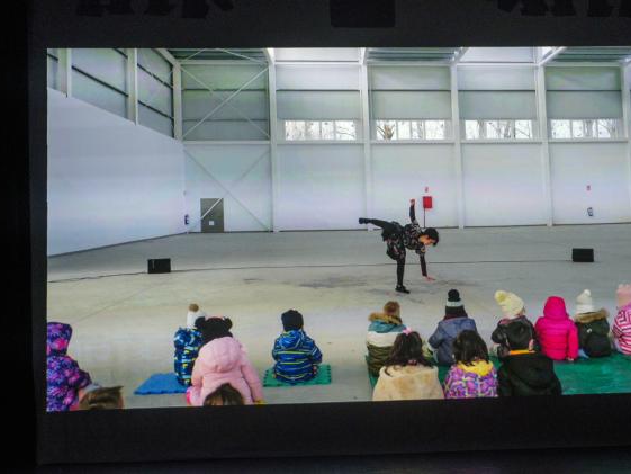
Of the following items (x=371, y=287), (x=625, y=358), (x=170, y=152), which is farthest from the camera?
(x=170, y=152)

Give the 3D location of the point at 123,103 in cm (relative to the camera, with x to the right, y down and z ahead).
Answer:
(-688, -479, 1698)

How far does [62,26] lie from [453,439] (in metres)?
2.94

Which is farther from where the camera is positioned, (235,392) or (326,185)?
(326,185)

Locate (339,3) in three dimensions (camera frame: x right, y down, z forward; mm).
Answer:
(129, -1265, 2574)

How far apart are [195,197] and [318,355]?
18.4m

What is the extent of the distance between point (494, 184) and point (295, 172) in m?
8.97

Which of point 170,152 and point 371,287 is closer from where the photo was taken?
point 371,287

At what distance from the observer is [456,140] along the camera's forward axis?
20931mm

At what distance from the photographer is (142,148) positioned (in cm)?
1727

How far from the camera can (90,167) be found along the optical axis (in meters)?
13.3

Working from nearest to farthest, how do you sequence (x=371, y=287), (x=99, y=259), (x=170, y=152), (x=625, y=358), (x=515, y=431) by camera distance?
1. (x=515, y=431)
2. (x=625, y=358)
3. (x=371, y=287)
4. (x=99, y=259)
5. (x=170, y=152)

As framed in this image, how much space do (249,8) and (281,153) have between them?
18697 mm

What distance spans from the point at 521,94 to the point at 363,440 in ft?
72.7

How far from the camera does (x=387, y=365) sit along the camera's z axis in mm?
2694

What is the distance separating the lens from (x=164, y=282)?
8.27 meters

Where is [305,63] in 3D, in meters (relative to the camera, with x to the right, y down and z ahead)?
(-0.44, -7.60, 20.80)

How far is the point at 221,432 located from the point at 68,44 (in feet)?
7.26

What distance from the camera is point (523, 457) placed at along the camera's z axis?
2.28 metres

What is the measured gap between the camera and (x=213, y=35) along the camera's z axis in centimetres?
261

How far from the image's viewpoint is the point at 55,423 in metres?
2.36

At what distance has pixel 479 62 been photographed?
827 inches

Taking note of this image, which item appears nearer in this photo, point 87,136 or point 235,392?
point 235,392
